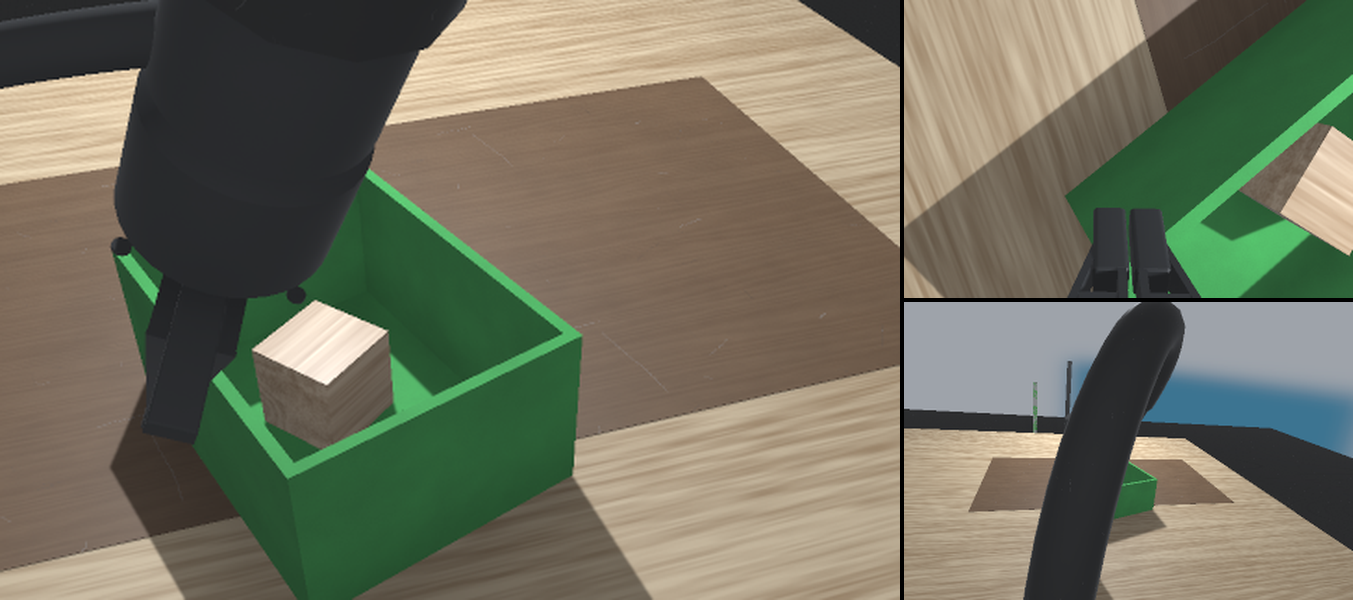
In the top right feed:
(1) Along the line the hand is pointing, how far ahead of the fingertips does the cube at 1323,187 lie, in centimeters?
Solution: 8.6 centimeters
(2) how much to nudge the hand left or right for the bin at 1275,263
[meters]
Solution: 0.099 meters to the right
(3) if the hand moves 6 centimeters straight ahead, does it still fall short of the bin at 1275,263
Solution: yes
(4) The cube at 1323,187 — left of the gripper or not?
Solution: no
